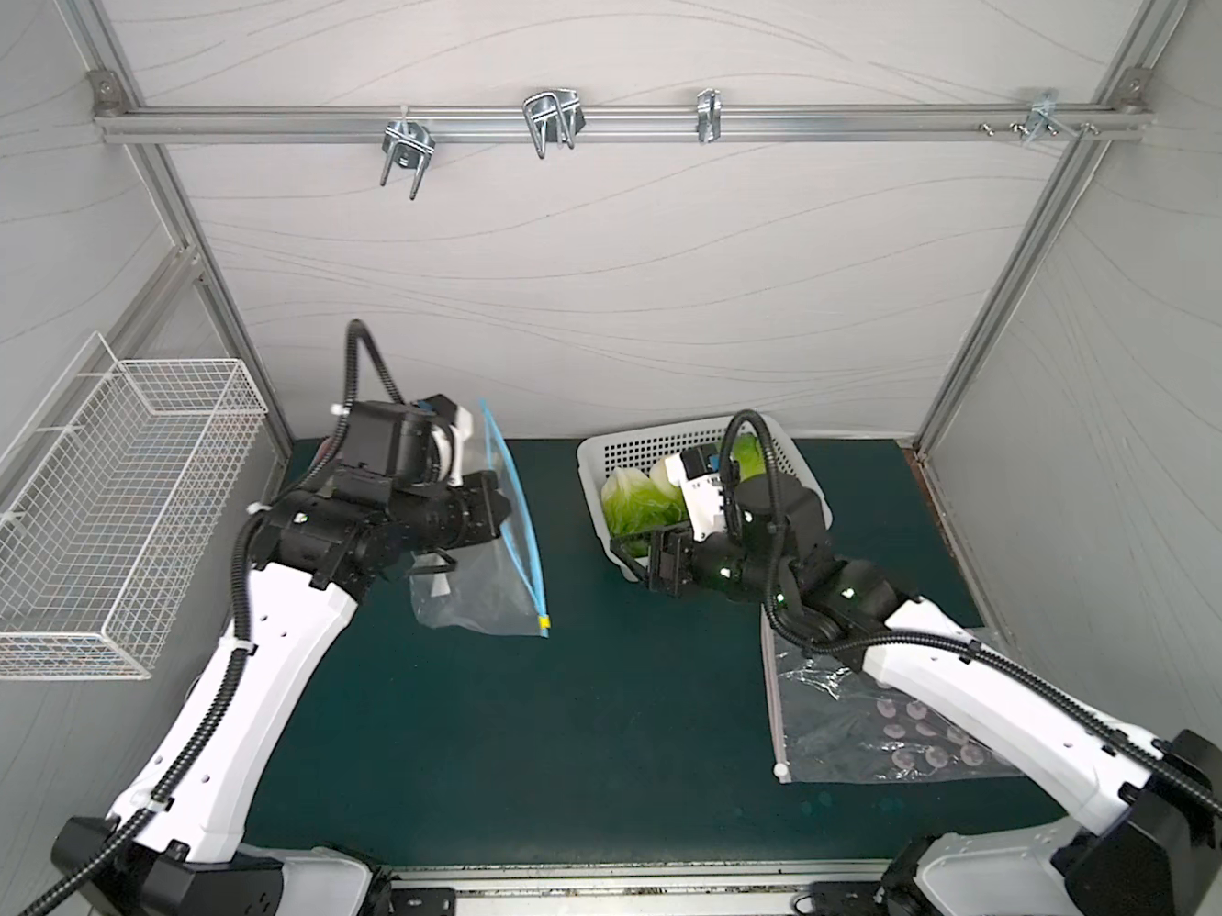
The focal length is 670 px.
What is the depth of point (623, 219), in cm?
93.5
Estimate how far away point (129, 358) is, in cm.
78.3
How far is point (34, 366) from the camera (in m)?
0.698
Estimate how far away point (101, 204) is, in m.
0.796
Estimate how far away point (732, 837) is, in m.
0.823
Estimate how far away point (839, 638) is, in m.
0.538
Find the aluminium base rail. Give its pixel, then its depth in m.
(572, 910), 0.765 m
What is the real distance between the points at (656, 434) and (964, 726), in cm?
69.3
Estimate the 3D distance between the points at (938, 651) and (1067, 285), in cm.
71.3
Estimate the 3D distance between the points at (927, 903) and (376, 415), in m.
0.678
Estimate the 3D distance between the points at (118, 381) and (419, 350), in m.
0.442
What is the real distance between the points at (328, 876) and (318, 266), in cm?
80.3
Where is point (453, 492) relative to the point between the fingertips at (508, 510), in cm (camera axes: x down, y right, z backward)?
-1.8, -4.0, 9.9
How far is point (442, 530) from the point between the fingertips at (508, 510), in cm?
13.6
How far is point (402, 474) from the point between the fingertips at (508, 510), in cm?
19.9
